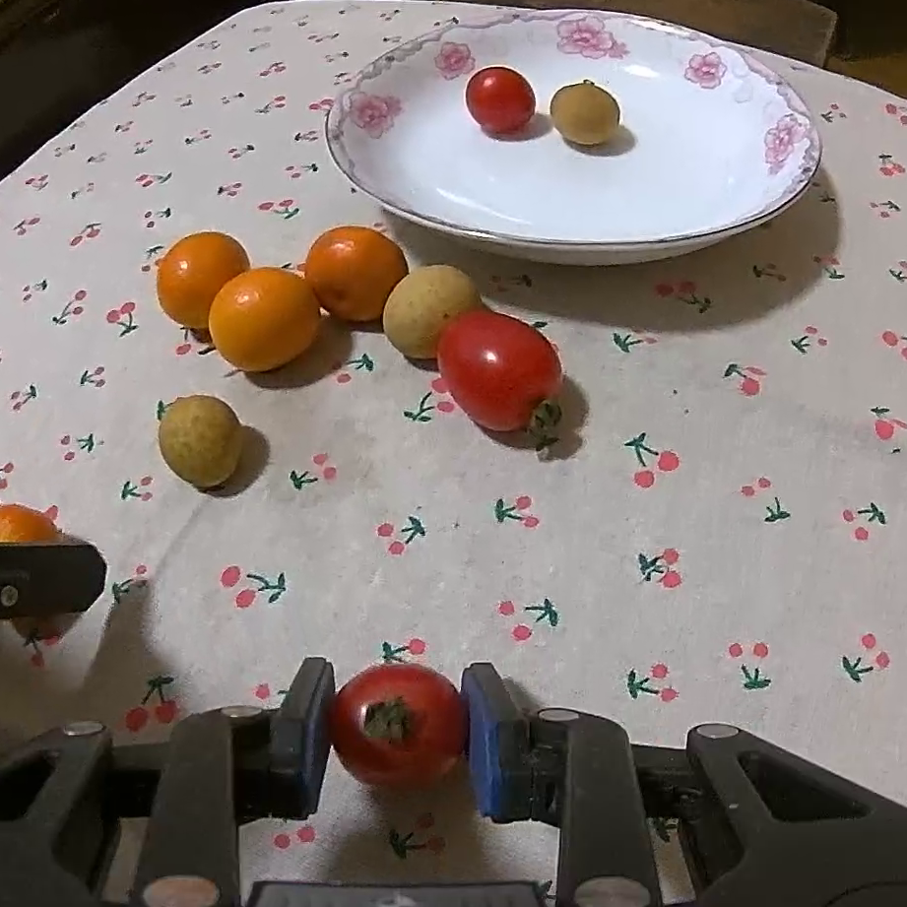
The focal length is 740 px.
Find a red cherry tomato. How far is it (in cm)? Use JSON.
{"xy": [396, 724], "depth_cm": 12.7}
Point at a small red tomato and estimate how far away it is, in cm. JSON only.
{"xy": [499, 97], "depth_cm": 26.0}
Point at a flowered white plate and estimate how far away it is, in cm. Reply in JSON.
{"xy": [713, 150], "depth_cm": 25.0}
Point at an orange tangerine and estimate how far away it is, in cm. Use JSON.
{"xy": [193, 270], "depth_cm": 23.2}
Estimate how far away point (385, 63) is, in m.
0.278
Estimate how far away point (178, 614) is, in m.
0.200
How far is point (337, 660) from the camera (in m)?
0.186
